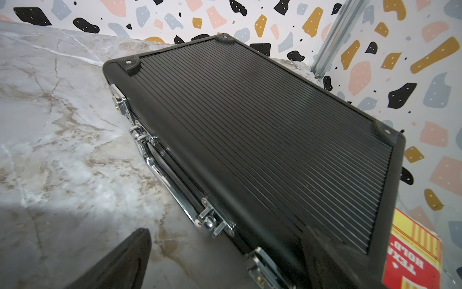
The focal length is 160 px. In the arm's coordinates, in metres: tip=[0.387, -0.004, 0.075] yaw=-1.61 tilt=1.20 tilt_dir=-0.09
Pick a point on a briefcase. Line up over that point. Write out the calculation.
Briefcase: at (250, 138)
Where the gripper would land: (219, 256)
Offset right in the picture ≈ 0.018 m
Offset up in the picture ≈ 0.074 m
Picture right, in the arm's axes = (cos(yaw), sin(yaw)) = (cos(-1.61), sin(-1.61)) = (-0.039, -0.999)
Picture up, in the arm's axes = (-sin(yaw), cos(yaw)) = (0.999, -0.039)
Move = offset right × picture right + offset up × picture up = 0.018 × (-0.039, -0.999) + 0.074 × (0.999, -0.039) = (0.073, -0.021) m
New position = tip + move = (0.387, -0.004) + (0.073, -0.021) = (0.460, -0.025) m
Length of the move = √(0.073² + (-0.021)²) = 0.076 m
Lined up before moving (within 0.02 m)? 0.076 ≥ 0.02, so no
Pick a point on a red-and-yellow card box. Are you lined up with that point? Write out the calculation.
Red-and-yellow card box: at (412, 252)
Where the gripper would land: (219, 256)
Offset right in the picture ≈ 0.175 m
Offset up in the picture ≈ 0.006 m
Picture right, in the arm's axes = (cos(yaw), sin(yaw)) = (cos(-1.61), sin(-1.61)) = (-0.039, -0.999)
Picture up, in the arm's axes = (-sin(yaw), cos(yaw)) = (0.999, -0.039)
Move = offset right × picture right + offset up × picture up = 0.175 × (-0.039, -0.999) + 0.006 × (0.999, -0.039) = (-0.001, -0.175) m
New position = tip + move = (0.387, -0.004) + (-0.001, -0.175) = (0.386, -0.179) m
Length of the move = √((-0.001)² + (-0.175)²) = 0.175 m
Lined up (within 0.02 m)? 0.175 ≥ 0.02, so no
